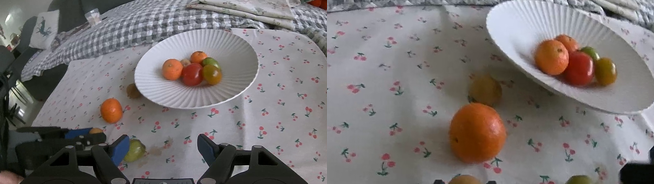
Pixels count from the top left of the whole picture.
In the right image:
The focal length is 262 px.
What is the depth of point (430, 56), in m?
0.272
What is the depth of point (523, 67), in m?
0.220
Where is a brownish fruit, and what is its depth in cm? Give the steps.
Position in the image: (485, 90)
Endpoints: (469, 85), (502, 93)
Apparent size = sqrt((502 - 469)^2 + (93 - 85)^2) = 34 px
Physical size: about 3.0 cm
Distance from the camera = focal length * physical size / apparent size = 262 * 3.0 / 34 = 23.1 cm
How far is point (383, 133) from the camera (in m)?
0.204
